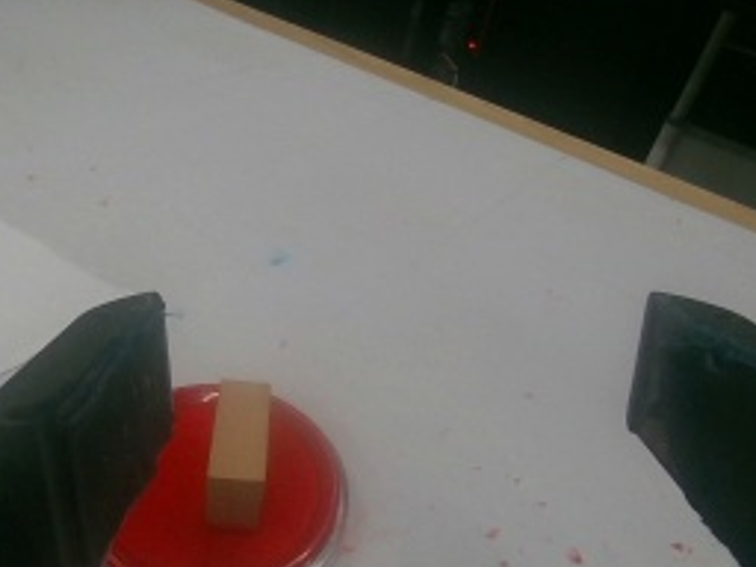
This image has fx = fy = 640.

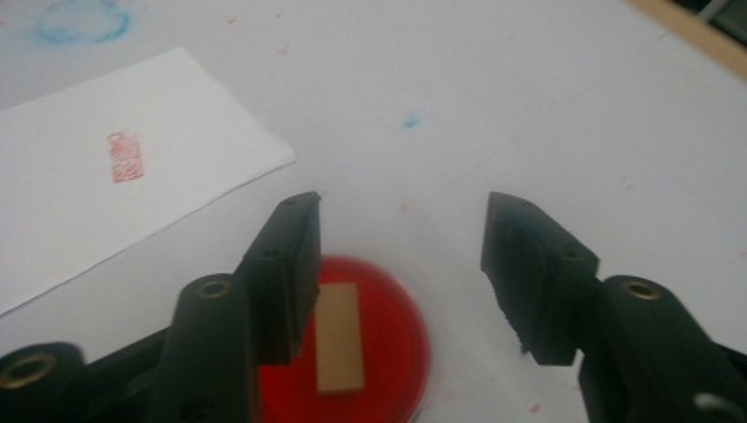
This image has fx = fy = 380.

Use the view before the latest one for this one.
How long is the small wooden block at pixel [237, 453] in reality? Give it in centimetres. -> 4.0 centimeters
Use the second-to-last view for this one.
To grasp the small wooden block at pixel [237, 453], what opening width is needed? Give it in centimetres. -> 1.5 centimeters
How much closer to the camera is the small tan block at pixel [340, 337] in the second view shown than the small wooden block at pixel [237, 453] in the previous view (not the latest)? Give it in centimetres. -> 3.8 centimeters
